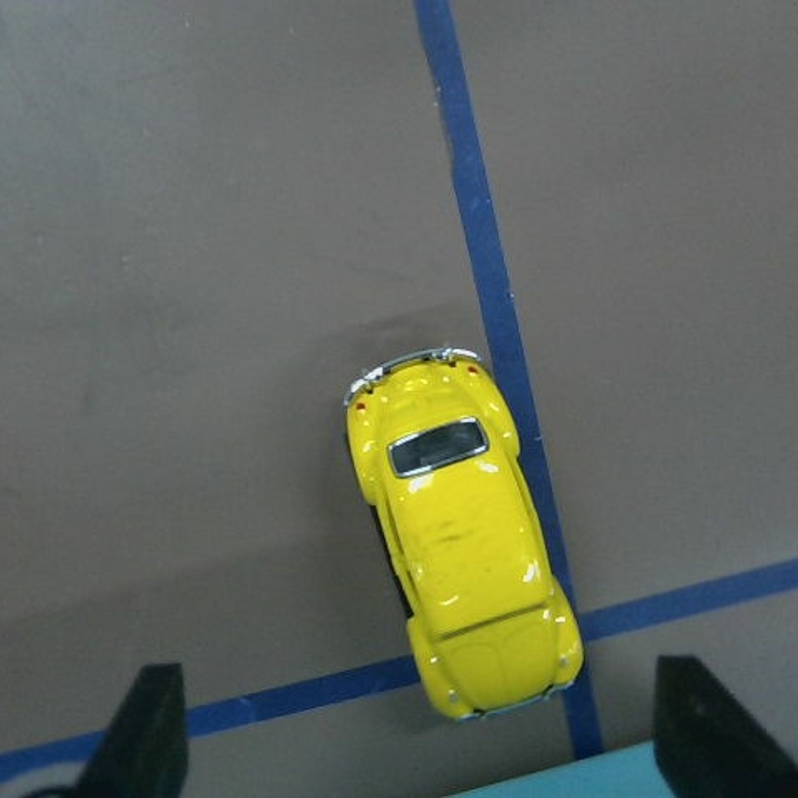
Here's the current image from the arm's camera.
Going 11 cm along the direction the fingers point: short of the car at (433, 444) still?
No
